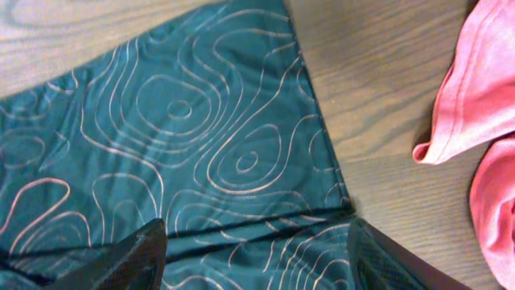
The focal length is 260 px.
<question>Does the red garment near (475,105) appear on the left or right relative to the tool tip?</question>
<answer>Right.</answer>
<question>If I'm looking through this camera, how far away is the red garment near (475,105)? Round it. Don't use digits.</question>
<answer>Twenty-two centimetres.</answer>
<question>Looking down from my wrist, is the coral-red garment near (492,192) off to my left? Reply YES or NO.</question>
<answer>NO.</answer>
